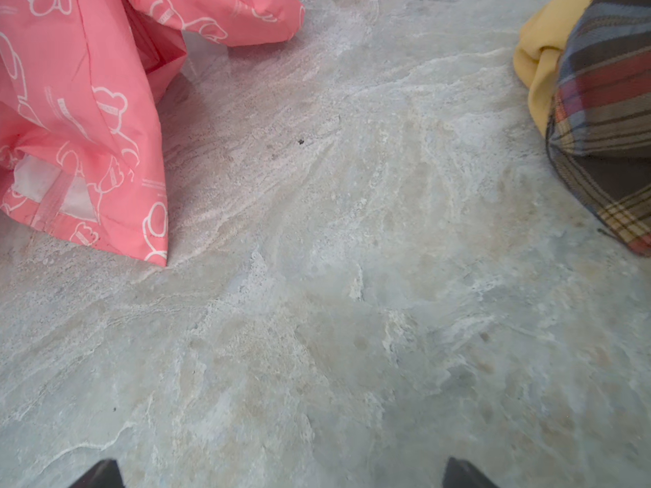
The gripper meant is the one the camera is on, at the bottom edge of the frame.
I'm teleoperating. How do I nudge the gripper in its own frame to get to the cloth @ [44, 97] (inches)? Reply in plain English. 6.8 in to the left, 3.5 in up and 8.8 in forward from the fingertips.
